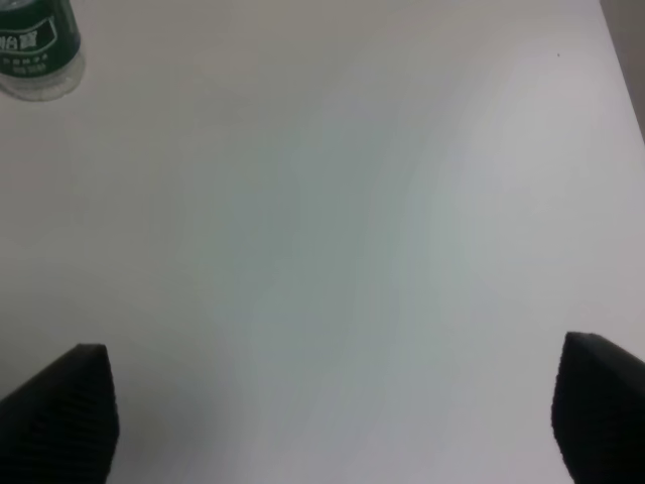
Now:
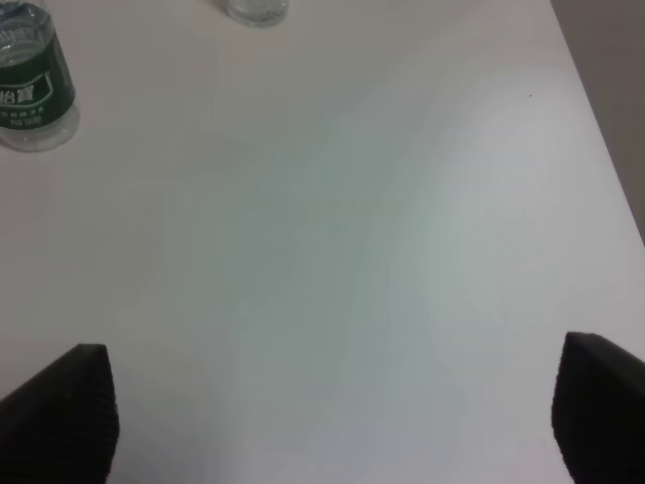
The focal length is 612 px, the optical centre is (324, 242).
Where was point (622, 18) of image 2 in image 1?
out of view
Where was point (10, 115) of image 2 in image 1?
[12, 62]
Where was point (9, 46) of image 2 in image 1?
out of view
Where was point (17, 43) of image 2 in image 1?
out of view
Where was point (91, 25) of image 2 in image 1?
out of view
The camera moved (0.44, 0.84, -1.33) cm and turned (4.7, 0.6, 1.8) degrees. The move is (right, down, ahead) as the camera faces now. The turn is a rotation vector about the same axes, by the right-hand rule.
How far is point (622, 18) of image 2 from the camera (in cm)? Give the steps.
Same point in image 1: out of view, so can't triangulate
Estimated depth ~ 67.5 cm
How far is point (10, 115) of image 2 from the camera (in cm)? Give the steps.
Same point in image 1: (12, 62)
Lens distortion: small
Corrected for the turn = (12, 62) rotated by (-4.7, -0.6, -1.8) degrees = (5, 124)
Shift in y = 124 - 115 = 9 px, too small to triangulate
Estimated depth ~ 36.0 cm
